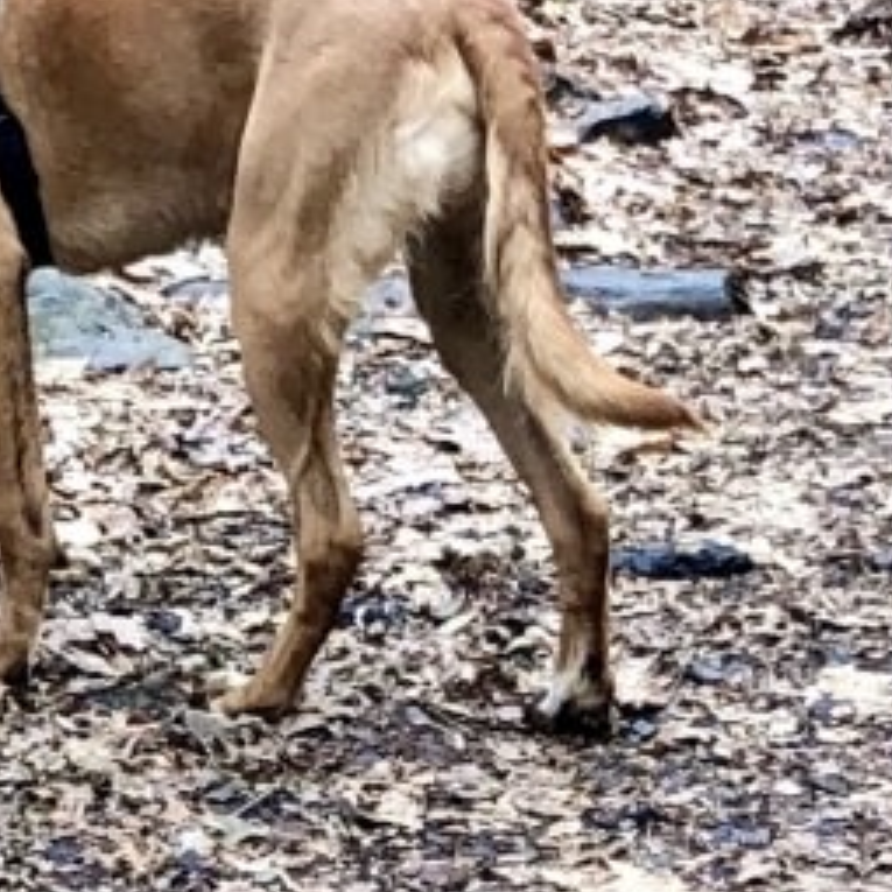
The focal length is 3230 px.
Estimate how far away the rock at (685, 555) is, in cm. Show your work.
Edges: (616, 567), (755, 558)
Actual size ≈ 26.2 cm
Size in pixels = √((755 - 616)² + (567 - 558)²) = 139 px
Depth = focal length × actual size / size in pixels = 3230 × 26.2 / 139 = 608.8 cm
